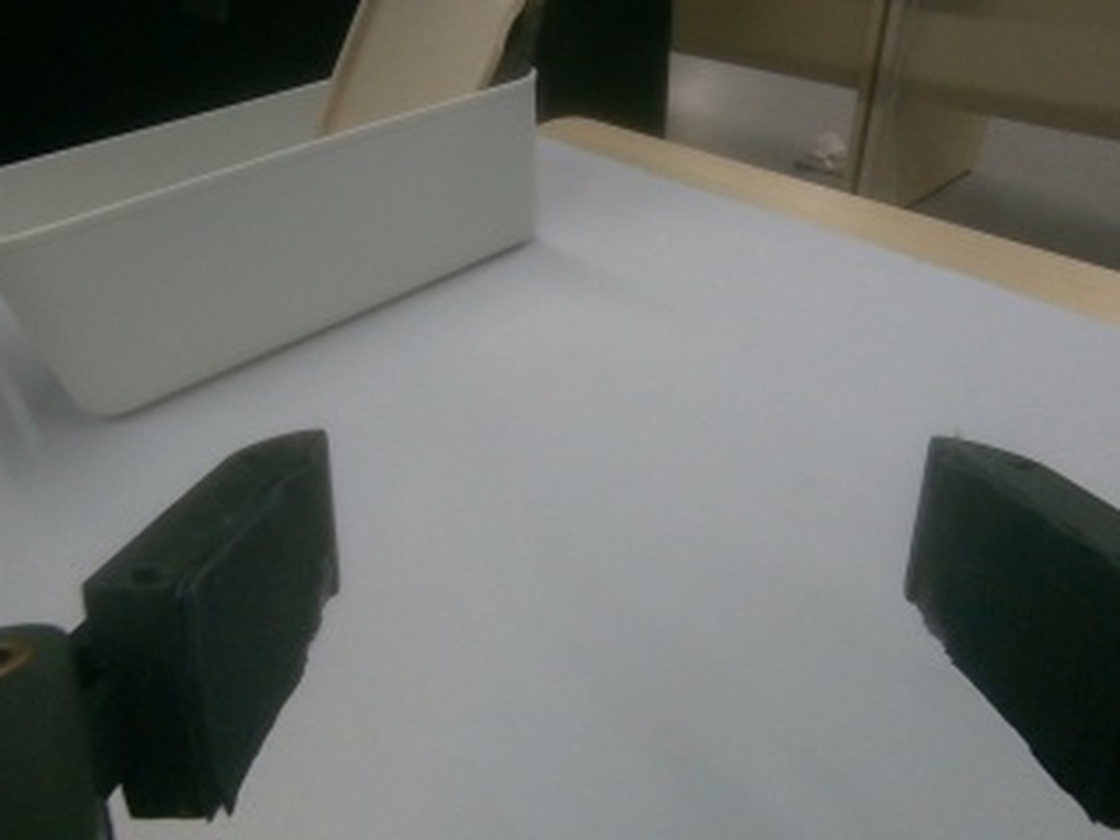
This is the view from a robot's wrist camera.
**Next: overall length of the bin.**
It comes to about 259 mm.

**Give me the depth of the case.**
Approximately 439 mm.

